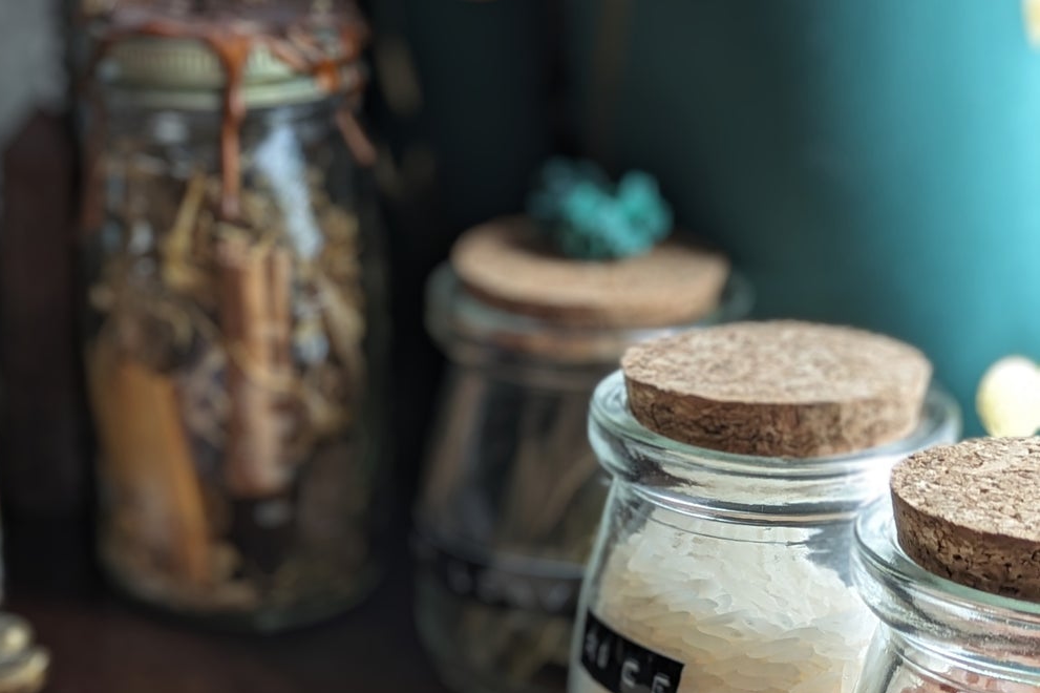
How wide is the cinnamon stick in jar seen at (257,365), for grasping purposes, in millimeters? Tell me briefly.
About 15 mm across.
What's the biggest dimension of the cork stopper lid seen at (778,389), in millimeters? Tell me briefly.
My estimate is 60 mm.
In the actual world, the cork stopper lid seen at (778,389) is how far from the cinnamon stick in jar seen at (257,365), in millimeters? Tell me briefly.
They're about 160 mm apart.
